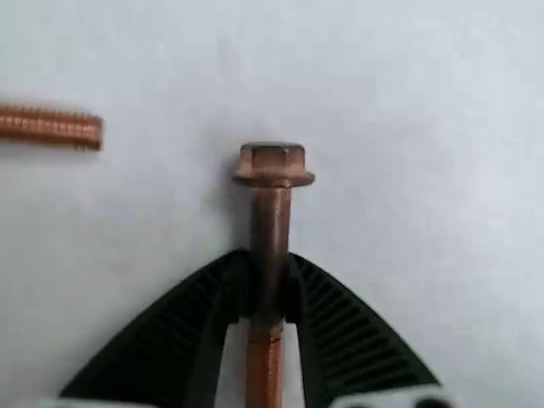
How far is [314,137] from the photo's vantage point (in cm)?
13.0

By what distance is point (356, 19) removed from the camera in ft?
0.411

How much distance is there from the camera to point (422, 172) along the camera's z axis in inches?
5.22

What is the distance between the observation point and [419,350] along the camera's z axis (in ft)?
0.467

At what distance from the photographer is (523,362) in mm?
145

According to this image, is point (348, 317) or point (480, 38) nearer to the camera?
point (348, 317)

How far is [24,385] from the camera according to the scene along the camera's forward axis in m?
0.125

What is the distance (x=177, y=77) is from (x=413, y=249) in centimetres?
8.3

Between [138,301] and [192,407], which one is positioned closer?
[192,407]

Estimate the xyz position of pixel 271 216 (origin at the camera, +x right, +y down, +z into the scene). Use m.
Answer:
(0.000, 0.003, 0.120)

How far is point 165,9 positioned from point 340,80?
5.0cm

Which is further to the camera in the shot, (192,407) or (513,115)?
(513,115)

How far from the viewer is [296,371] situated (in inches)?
5.48

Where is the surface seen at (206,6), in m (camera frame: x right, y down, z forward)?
(-0.017, -0.052, 0.119)

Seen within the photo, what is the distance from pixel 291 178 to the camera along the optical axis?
4.60 inches

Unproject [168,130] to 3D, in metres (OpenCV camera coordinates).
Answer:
(-0.028, -0.020, 0.121)

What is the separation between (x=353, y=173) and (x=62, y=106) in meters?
0.080

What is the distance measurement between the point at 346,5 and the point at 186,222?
2.94 inches

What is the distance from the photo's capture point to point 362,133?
0.422ft

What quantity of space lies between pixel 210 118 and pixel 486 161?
0.272ft
